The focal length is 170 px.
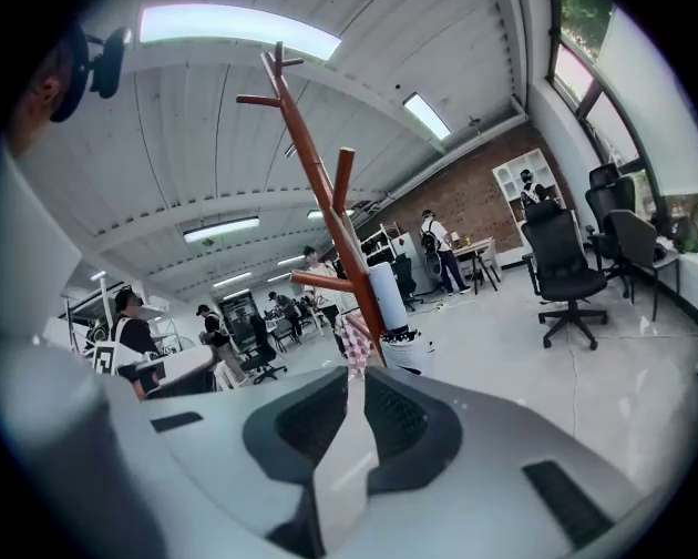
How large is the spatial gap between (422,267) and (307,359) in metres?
3.12

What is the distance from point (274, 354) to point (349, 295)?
187.1 centimetres

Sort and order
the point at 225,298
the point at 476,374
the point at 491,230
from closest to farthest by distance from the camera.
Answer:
the point at 476,374
the point at 491,230
the point at 225,298

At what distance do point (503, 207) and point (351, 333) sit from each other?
3646 millimetres

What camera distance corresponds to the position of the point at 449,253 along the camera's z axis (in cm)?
271.7

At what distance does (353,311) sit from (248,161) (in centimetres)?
225.0

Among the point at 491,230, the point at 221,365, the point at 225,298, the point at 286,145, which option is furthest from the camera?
the point at 225,298

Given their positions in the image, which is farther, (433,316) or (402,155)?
(402,155)

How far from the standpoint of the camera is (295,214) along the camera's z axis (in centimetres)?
360.9

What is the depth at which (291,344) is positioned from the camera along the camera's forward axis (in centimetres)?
445.8

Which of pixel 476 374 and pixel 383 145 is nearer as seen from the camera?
pixel 476 374

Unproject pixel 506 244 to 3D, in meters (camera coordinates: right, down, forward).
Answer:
(3.184, -0.729, 2.588)

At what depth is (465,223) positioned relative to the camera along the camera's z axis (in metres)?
3.09

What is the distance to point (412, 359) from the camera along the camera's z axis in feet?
0.61

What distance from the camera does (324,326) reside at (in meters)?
5.06

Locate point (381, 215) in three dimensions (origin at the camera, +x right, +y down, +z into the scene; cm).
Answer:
(92.8, -183.1, 458.6)

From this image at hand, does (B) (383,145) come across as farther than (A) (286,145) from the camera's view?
Yes

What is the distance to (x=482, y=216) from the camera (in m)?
2.79

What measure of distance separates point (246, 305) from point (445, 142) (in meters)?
6.86

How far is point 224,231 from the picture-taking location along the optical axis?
2.25 m

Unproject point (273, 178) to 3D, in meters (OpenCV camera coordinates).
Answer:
(-1.159, -1.544, 2.223)

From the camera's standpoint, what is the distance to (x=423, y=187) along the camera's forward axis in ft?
11.44

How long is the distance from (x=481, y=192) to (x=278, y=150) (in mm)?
3673
